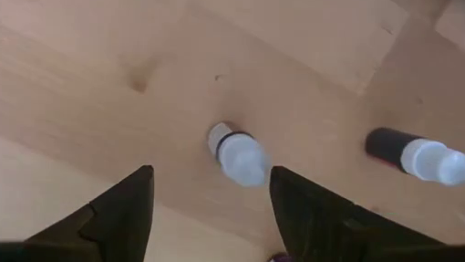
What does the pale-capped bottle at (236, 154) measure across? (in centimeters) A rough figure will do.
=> Probably around 2 cm.
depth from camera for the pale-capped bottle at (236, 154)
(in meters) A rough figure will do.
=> The camera is 0.11 m from the pale-capped bottle at (236, 154).
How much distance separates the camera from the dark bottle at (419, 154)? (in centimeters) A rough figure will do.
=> Around 13 cm.
